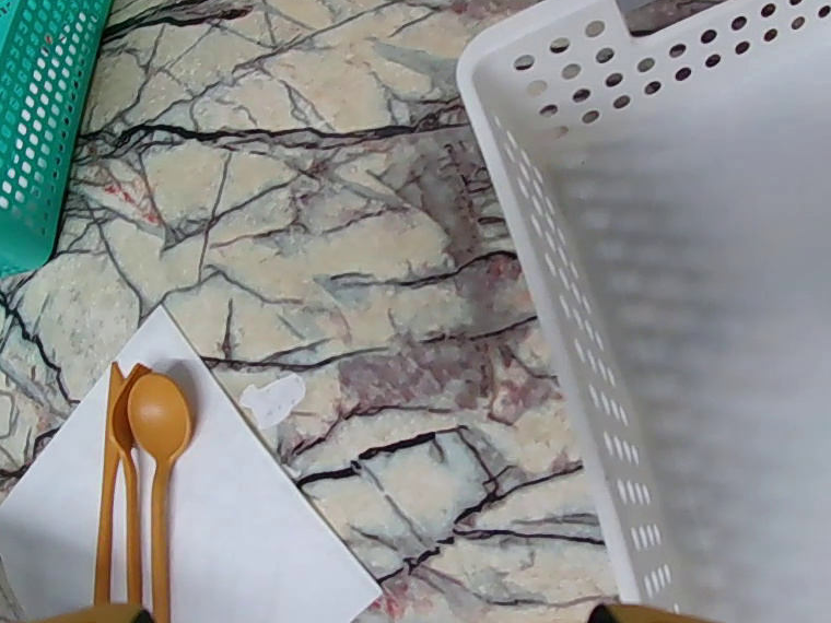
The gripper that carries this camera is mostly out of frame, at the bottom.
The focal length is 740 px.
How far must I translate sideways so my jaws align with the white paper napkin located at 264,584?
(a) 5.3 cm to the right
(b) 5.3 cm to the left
(b)
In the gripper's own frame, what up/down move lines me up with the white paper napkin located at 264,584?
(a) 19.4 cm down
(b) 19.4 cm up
(a)
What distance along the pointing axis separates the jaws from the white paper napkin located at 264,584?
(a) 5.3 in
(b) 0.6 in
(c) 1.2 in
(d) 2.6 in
(a)
